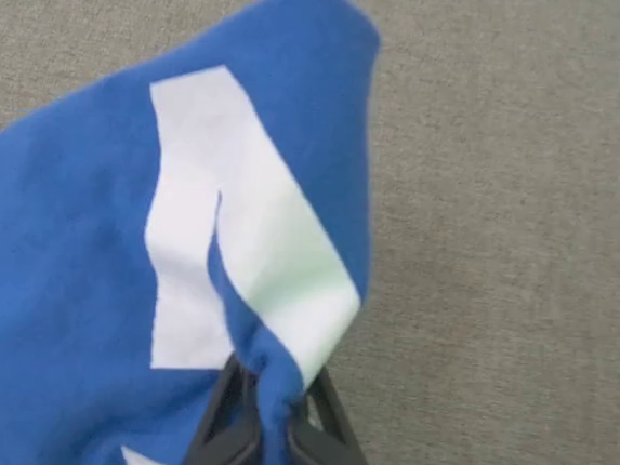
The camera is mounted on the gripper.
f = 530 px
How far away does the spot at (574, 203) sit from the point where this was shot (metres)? approximately 0.228 m
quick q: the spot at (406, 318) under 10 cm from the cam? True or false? false
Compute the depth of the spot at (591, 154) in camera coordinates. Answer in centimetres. approximately 24.1 cm
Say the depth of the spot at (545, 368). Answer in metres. approximately 0.197 m
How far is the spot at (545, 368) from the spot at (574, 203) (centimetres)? approximately 7.2 cm
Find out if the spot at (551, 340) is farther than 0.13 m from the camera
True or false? true
